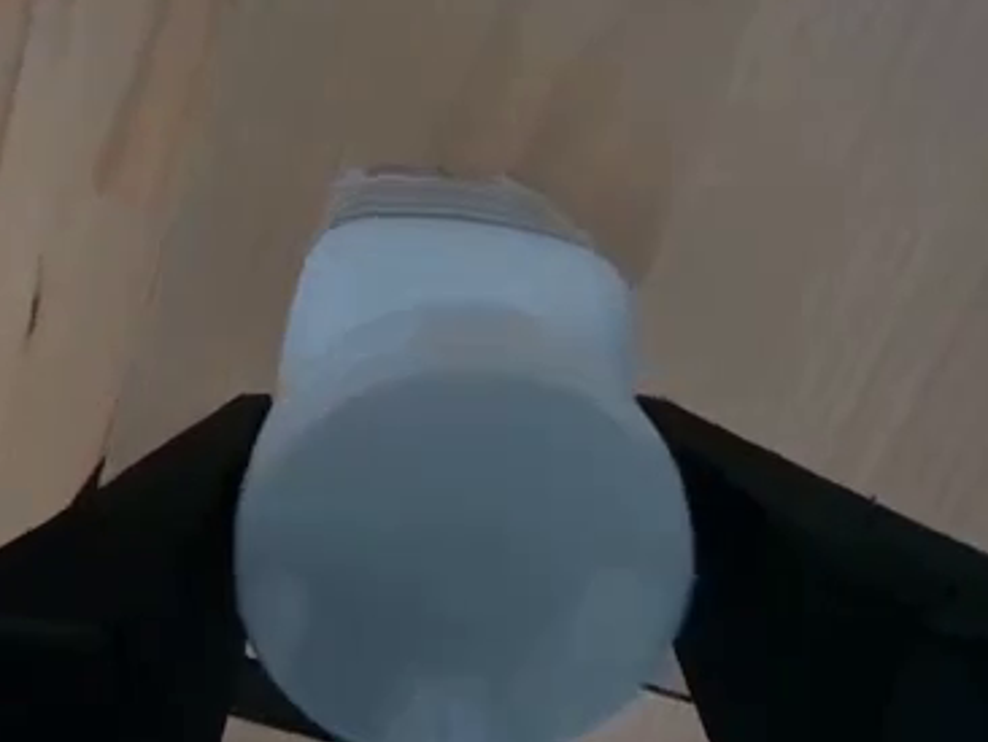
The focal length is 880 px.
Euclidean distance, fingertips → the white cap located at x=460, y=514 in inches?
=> 1.5
